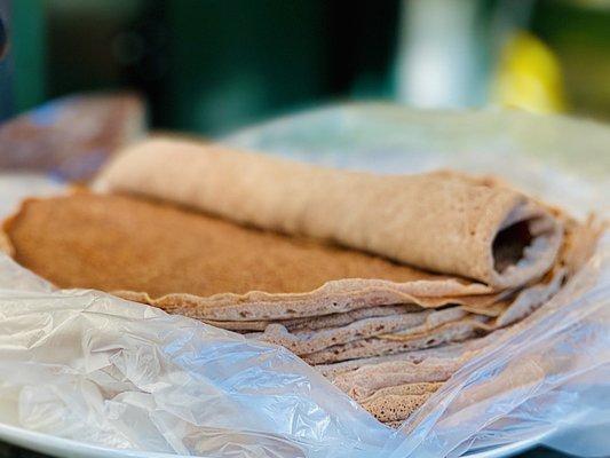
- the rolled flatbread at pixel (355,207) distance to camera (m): 0.657
